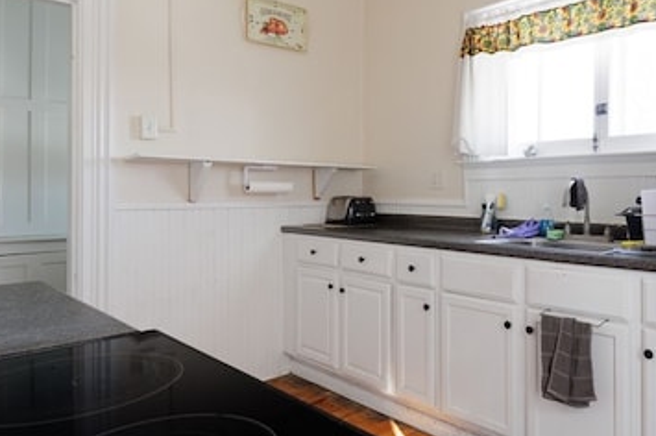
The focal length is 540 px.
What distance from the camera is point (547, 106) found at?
248 centimetres

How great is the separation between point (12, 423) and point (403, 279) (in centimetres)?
186

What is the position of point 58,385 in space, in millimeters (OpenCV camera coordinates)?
(-388, 246, 893)

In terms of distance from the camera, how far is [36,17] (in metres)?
3.81

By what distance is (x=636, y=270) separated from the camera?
61.8 inches

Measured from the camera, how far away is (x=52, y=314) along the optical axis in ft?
4.55

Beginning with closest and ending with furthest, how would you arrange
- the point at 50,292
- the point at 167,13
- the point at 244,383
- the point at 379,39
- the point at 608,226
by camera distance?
the point at 244,383 → the point at 50,292 → the point at 608,226 → the point at 167,13 → the point at 379,39

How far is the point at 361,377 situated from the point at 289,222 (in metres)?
1.07

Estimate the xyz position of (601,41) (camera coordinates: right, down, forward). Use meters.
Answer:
(1.25, -0.80, 2.23)

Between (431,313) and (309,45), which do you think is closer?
(431,313)

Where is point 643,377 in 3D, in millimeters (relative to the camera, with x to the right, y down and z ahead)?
(1011, 514, 1583)

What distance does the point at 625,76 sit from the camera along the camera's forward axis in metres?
2.15

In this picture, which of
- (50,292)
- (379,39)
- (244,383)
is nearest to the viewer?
(244,383)

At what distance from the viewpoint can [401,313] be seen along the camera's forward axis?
2.48 meters

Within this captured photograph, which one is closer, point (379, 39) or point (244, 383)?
point (244, 383)

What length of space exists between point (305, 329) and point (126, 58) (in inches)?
66.0

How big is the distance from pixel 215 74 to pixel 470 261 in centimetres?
177

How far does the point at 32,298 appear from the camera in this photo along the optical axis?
5.25ft

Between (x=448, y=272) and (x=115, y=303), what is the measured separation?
5.26 feet

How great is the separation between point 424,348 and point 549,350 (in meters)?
0.68

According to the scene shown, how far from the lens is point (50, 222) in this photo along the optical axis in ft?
12.8

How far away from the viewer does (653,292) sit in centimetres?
154
